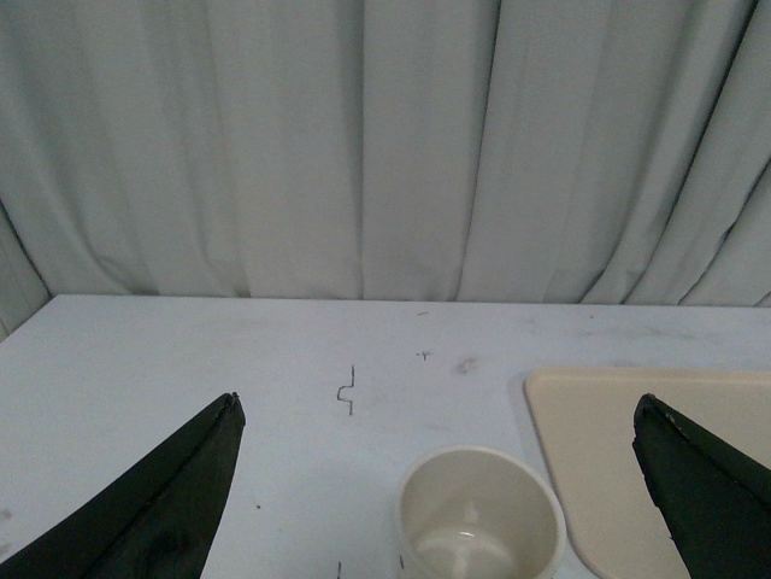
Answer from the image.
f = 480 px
Operator: how far is the hand from the mug at (x=480, y=514) at the finger tips
Robot: about 283 mm
